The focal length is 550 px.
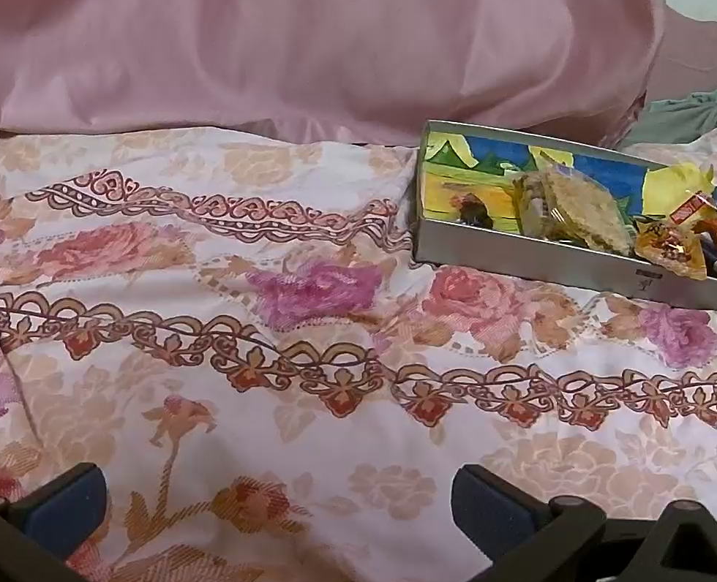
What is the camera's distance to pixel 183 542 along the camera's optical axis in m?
0.177

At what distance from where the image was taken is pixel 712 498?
0.738 feet

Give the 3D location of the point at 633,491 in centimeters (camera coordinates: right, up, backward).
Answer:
(13.7, -9.2, -22.7)

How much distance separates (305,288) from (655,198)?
45.4cm

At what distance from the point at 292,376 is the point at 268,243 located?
0.425 ft

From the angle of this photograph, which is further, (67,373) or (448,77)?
(448,77)

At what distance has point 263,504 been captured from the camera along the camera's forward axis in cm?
19.4

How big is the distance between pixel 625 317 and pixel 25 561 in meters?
0.387

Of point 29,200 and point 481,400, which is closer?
point 481,400

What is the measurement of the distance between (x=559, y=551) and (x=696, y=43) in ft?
3.470

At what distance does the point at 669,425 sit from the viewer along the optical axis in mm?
273

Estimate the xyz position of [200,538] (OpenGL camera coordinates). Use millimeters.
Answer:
(-57, -91, -179)

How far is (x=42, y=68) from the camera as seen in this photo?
52.1 centimetres

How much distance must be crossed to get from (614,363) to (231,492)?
247mm

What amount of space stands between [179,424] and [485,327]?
202 mm

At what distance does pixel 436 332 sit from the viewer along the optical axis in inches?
12.78

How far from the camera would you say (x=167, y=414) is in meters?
0.221

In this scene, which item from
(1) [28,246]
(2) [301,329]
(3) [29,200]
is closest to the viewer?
(2) [301,329]

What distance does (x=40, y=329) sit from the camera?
0.283 metres

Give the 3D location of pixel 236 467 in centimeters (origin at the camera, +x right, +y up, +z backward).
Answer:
(-4.8, -7.1, -20.7)

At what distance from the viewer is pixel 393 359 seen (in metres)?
0.296

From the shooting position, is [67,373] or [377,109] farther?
[377,109]

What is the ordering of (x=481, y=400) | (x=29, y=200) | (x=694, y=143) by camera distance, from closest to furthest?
(x=481, y=400)
(x=29, y=200)
(x=694, y=143)
